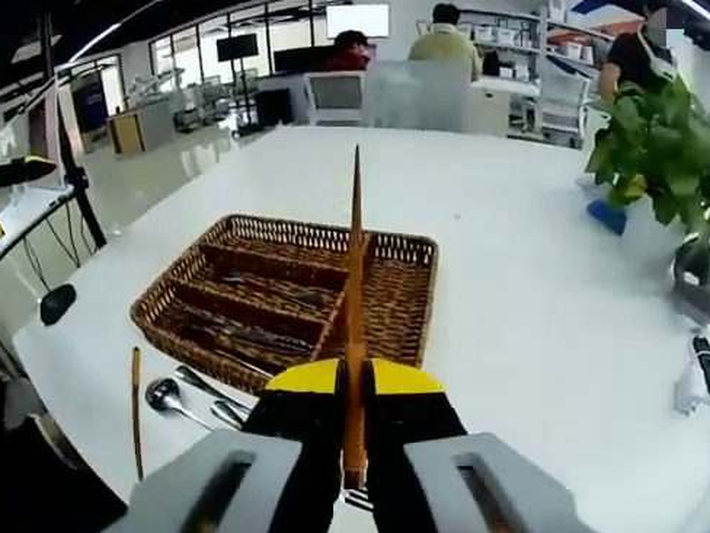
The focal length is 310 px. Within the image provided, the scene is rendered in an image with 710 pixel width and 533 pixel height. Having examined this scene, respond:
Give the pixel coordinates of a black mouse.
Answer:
(57, 303)

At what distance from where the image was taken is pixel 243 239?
1.664ft

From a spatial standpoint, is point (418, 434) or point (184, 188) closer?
point (418, 434)

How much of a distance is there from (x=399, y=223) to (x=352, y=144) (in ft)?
1.598

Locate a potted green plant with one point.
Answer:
(675, 168)

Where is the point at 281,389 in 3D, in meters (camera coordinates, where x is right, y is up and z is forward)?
(-0.023, -0.040, 0.091)

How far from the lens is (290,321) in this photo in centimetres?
33.3

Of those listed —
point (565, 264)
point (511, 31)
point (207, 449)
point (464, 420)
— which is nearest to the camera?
point (207, 449)

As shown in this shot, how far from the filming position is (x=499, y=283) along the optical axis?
0.416 meters

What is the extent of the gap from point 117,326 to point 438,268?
50.3cm

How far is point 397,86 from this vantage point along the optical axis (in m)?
1.101

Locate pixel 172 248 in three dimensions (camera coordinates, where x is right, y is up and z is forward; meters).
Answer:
(-0.348, 0.024, 0.514)

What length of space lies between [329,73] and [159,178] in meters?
2.497

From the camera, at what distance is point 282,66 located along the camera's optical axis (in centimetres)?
408.3

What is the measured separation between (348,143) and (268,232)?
576 millimetres

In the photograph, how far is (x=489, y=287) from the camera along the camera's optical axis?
0.411m

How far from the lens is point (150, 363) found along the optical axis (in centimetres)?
32.0

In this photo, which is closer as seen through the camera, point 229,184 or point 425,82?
point 229,184

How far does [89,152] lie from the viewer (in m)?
4.106

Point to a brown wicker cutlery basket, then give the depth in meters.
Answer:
(392, 306), 0.387 meters
